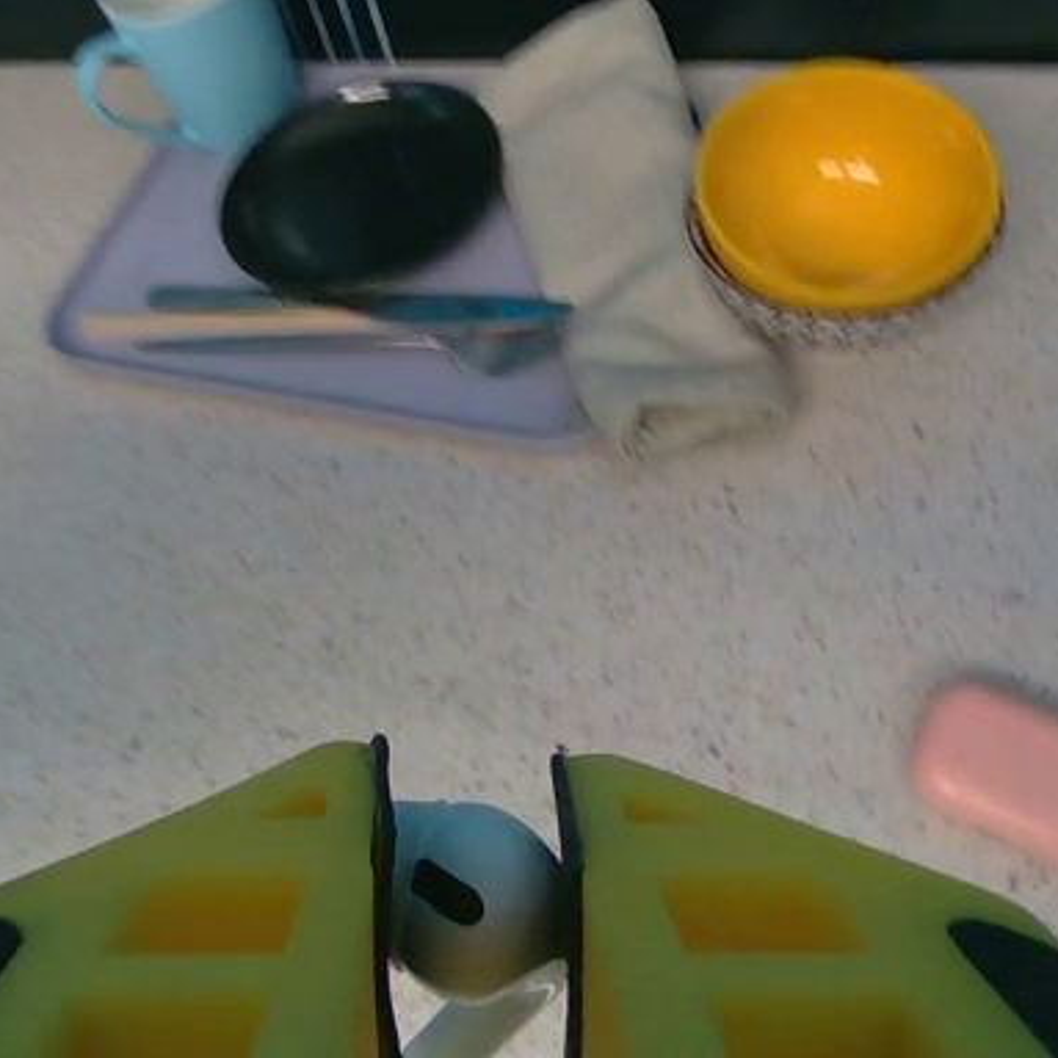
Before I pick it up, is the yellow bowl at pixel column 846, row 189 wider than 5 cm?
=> Yes
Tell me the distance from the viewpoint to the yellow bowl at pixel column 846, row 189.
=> About 44.2 cm from the camera.
